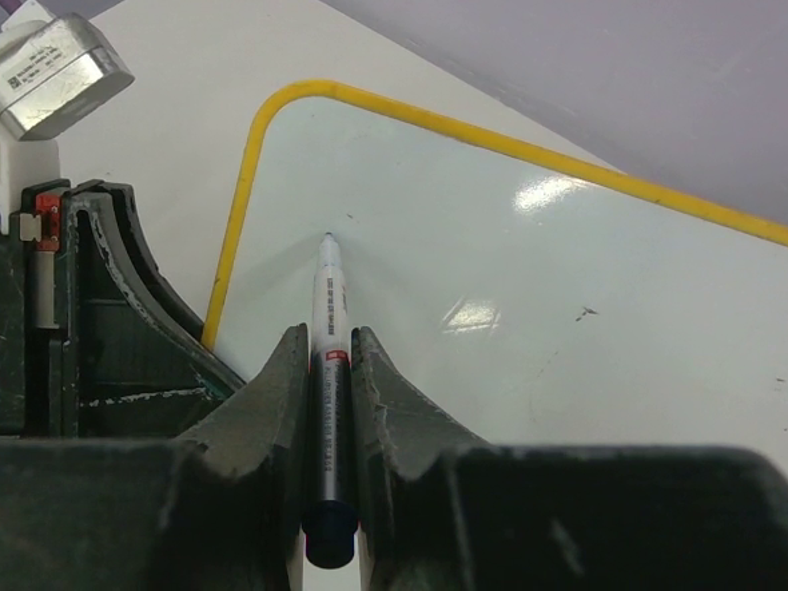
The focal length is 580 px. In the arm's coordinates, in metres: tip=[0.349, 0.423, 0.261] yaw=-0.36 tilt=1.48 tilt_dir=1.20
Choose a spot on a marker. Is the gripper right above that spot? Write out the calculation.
Marker: pixel (330, 484)
Going straight down, the gripper lands at: (331, 337)
Error right in the image ≈ -0.003 m
Error up in the image ≈ -0.045 m
Image right, in the arm's axes = (cos(yaw), sin(yaw)) = (cos(-0.36), sin(-0.36)) = (0.936, -0.352)
Image up, in the arm's axes = (-sin(yaw), cos(yaw)) = (0.352, 0.936)
Move = error right × image right + error up × image up = -0.003 × (0.936, -0.352) + (-0.045) × (0.352, 0.936) = (-0.019, -0.041) m
Goal = tip + move = (0.349, 0.423) + (-0.019, -0.041) = (0.330, 0.382) m
Length of the move = √((-0.019)² + (-0.041)²) = 0.045 m
Lined up (within 0.02 m)? 0.045 ≥ 0.02, so no
